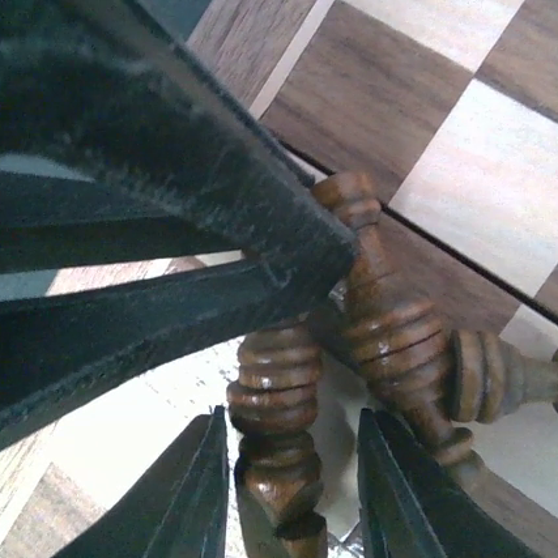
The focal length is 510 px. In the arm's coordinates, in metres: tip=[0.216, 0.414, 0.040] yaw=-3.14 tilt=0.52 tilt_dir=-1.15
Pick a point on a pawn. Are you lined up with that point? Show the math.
Pawn: at (497, 379)
Spot straight below the gripper: (293, 438)
Gap right in the image ~ 0.034 m
Gap up in the image ~ 0.015 m
Image right, in the arm's axes = (cos(yaw), sin(yaw)) = (cos(-3.14), sin(-3.14)) = (-1.000, -0.002)
Image up, in the arm's axes = (-sin(yaw), cos(yaw)) = (0.002, -1.000)
Move = gap right * image right + gap up * image up = 0.034 * (-1.000, -0.002) + 0.015 * (0.002, -1.000) = (-0.034, -0.015) m
New position = tip + move = (0.216, 0.414) + (-0.034, -0.015) = (0.182, 0.399) m
Length of the move = sqrt((-0.034)**2 + (-0.015)**2) = 0.037 m
Lined up (within 0.02 m)? 0.037 >= 0.02, so no
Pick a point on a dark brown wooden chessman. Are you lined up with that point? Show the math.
Dark brown wooden chessman: at (273, 399)
Spot straight below the gripper: (293, 438)
Gap right in the image ~ -0.002 m
Gap up in the image ~ 0.009 m
Image right, in the arm's axes = (cos(yaw), sin(yaw)) = (cos(-3.14), sin(-3.14)) = (-1.000, -0.002)
Image up, in the arm's axes = (-sin(yaw), cos(yaw)) = (0.002, -1.000)
Move = gap right * image right + gap up * image up = -0.002 * (-1.000, -0.002) + 0.009 * (0.002, -1.000) = (0.002, -0.009) m
New position = tip + move = (0.216, 0.414) + (0.002, -0.009) = (0.218, 0.405) m
Length of the move = sqrt(0.002**2 + (-0.009)**2) = 0.009 m
Lined up (within 0.02 m)? 0.009 < 0.02, so yes
